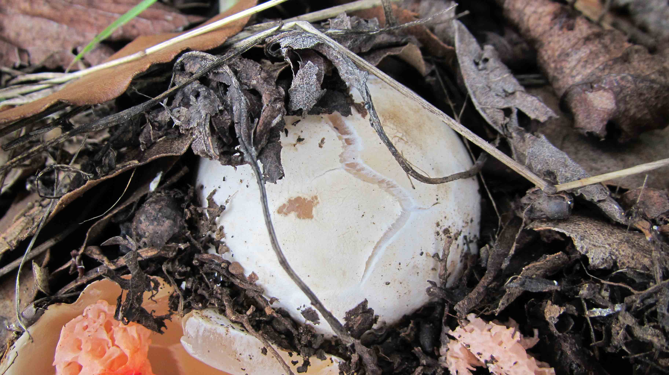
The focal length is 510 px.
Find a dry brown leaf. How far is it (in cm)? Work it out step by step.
Position in the image: (604, 243)
Opposite edges: (534, 221), (665, 257)
Size in the image = √((665 − 534)² + (257 − 221)²) = 136 px
Real size ≈ 2.1 cm
Distance from the camera = focal length × real size ÷ size in the image = 510 × 2.1 ÷ 136 = 7.9 cm
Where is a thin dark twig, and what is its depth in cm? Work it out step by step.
Position in the image: (261, 184)
Opposite edges: (223, 67), (345, 342)
Size in the image = √((345 − 223)² + (342 − 67)²) = 301 px
Real size ≈ 4.1 cm
Distance from the camera = focal length × real size ÷ size in the image = 510 × 4.1 ÷ 301 = 6.9 cm
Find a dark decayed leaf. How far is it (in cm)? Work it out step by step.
Position in the image: (514, 97)
Opposite edges: (455, 20), (618, 221)
Size in the image = √((618 − 455)² + (221 − 20)²) = 259 px
Real size ≈ 4.7 cm
Distance from the camera = focal length × real size ÷ size in the image = 510 × 4.7 ÷ 259 = 9.3 cm
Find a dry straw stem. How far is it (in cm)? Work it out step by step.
Position in the image: (435, 111)
Opposite edges: (298, 21), (553, 192)
Size in the image = √((553 − 298)² + (192 − 21)²) = 307 px
Real size ≈ 4.9 cm
Distance from the camera = focal length × real size ÷ size in the image = 510 × 4.9 ÷ 307 = 8.1 cm
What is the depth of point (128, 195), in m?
0.089
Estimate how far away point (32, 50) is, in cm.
11.1
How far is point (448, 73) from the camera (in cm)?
10.6
